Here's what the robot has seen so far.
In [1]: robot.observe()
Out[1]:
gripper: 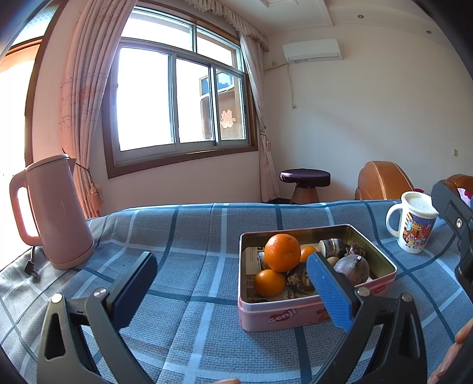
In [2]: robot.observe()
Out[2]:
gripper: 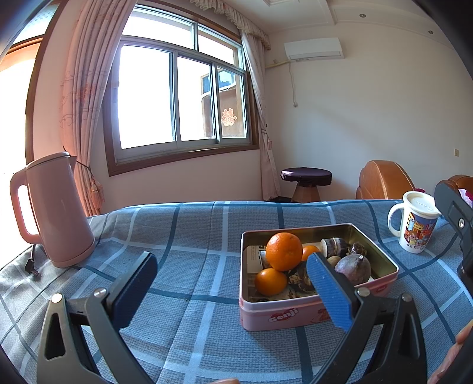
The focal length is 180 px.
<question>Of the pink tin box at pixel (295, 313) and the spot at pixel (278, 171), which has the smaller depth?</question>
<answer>the pink tin box at pixel (295, 313)</answer>
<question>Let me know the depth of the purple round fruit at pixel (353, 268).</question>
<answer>16.9 cm</answer>
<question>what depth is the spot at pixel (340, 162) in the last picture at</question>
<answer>201.1 cm</answer>
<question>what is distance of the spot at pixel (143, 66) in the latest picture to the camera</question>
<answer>99.9 cm</answer>
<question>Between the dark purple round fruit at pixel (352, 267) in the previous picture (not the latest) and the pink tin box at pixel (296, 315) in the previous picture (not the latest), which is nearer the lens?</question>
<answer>the pink tin box</answer>
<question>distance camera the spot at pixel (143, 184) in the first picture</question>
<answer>115.5 cm</answer>
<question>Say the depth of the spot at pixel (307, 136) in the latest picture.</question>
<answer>216.7 cm</answer>
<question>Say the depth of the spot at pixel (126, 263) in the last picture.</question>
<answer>28.4 cm</answer>
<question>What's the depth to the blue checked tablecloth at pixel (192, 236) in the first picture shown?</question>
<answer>33.7 cm</answer>
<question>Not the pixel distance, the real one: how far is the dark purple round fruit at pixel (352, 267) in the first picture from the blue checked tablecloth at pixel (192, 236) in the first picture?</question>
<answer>27.5 cm</answer>
